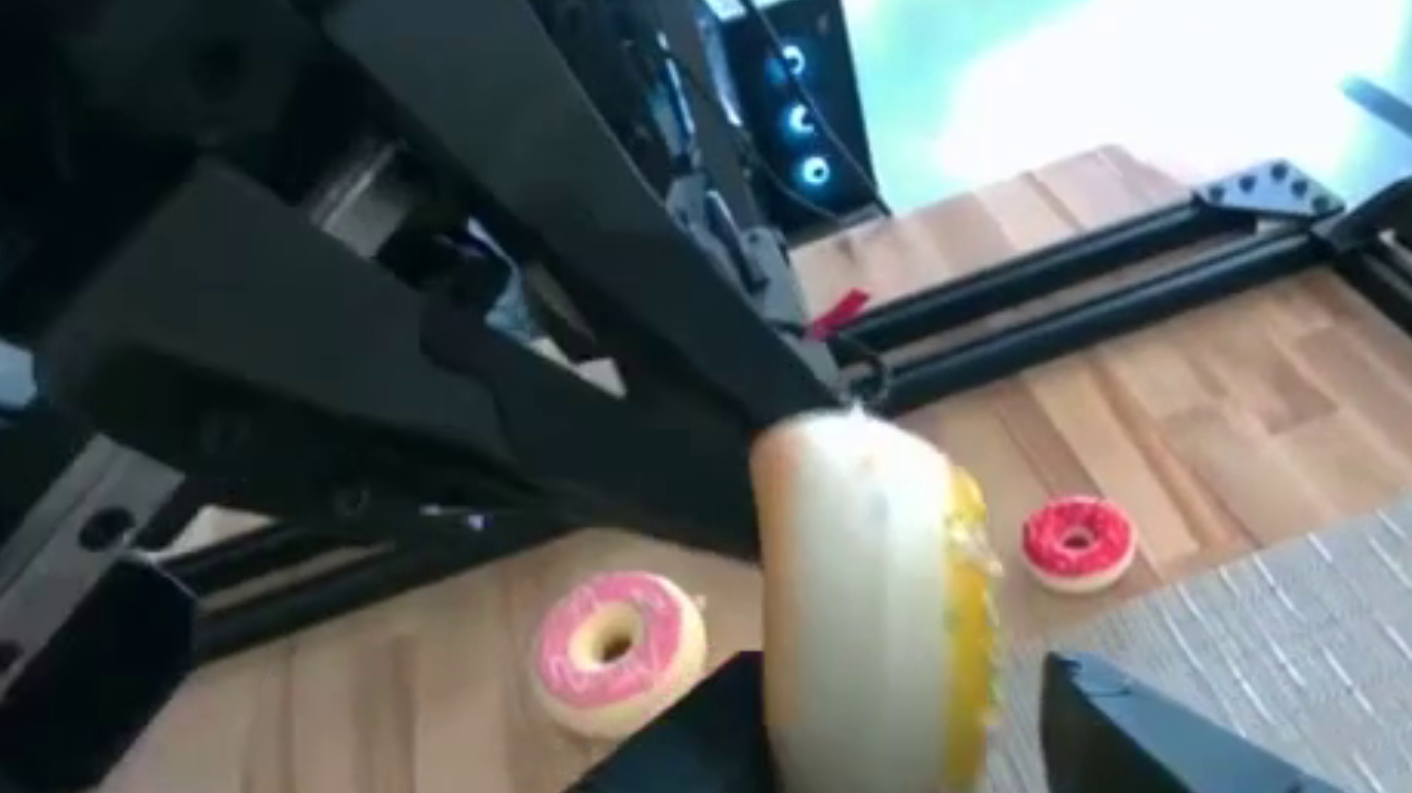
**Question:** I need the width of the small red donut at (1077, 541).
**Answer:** 0.05 m, roughly.

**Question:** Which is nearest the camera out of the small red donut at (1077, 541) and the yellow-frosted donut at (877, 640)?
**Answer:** The yellow-frosted donut is nearer the lens.

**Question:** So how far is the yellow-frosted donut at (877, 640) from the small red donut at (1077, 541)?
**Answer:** 0.39 m

